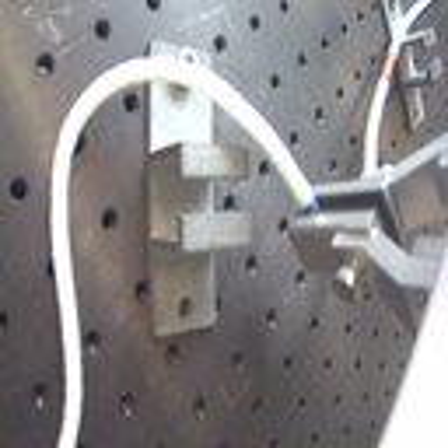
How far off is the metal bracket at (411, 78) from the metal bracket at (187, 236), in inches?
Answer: 8.9
